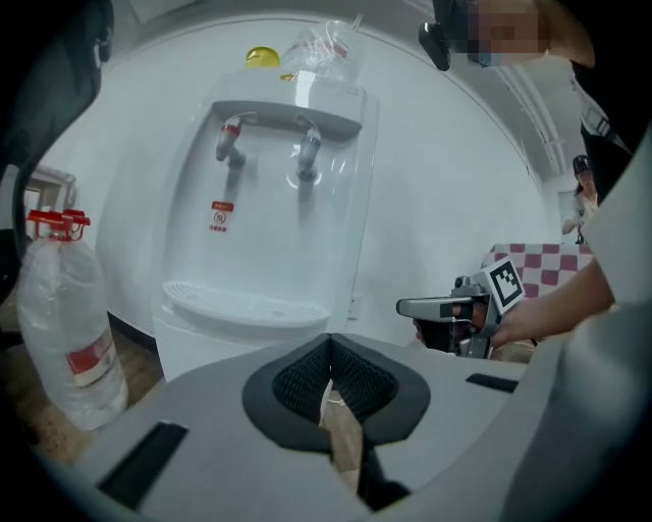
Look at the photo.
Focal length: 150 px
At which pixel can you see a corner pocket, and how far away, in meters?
corner pocket not visible

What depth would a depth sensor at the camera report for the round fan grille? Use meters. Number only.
round fan grille not visible

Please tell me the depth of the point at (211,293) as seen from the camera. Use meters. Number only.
0.183

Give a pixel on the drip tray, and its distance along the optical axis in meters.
(239,303), 0.179 m

